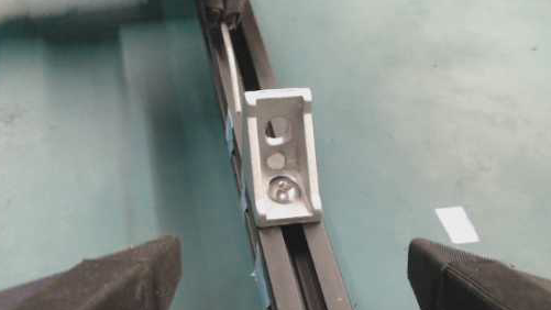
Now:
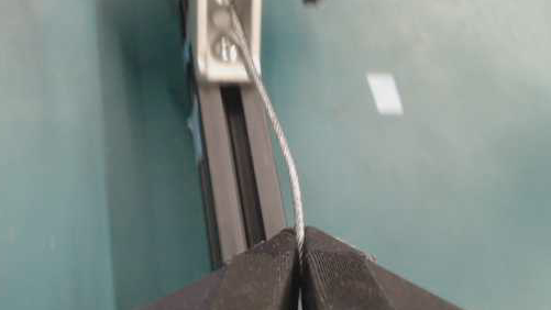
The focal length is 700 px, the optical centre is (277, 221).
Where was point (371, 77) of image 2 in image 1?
[439, 210]
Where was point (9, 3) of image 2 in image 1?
[64, 181]
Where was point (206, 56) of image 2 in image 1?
[263, 197]
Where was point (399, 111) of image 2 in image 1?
[477, 239]
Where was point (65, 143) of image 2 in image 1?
hidden
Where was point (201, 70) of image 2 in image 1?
[260, 211]
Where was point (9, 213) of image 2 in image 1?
out of view
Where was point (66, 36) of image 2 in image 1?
[121, 205]
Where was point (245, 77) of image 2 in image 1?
[307, 213]
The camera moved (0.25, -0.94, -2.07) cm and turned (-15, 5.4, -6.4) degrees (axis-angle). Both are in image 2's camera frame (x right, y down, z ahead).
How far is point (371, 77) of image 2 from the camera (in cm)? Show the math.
Same point in image 1: (439, 210)
Lens distortion: small
Corrected for the turn = (439, 210) rotated by (15, -5.4, 6.4) degrees = (386, 39)
Shift in y = 39 − 77 = -38 px
Pixels from centre = 39 − 221 = -182 px
Depth = (focal length × move down − pixels from centre × move ahead) / shift = (700 × (-0.94) − (-182) × (-2.07)) / (-38) = (-658 − 376.74) / (-38) = -1034.74 / (-38) = 27.2 cm
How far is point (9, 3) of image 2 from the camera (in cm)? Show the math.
Same point in image 1: (64, 181)
Lens distortion: small
Corrected for the turn = (64, 181) rotated by (15, -5.4, 6.4) degrees = (-8, -45)
Shift in y = -45 − 3 = -48 px
Pixels from centre = -45 − 221 = -266 px
Depth = (focal length × move down − pixels from centre × move ahead) / shift = (700 × (-0.94) − (-266) × (-2.07)) / (-48) = (-658 − 550.62) / (-48) = -1208.62 / (-48) = 25.2 cm
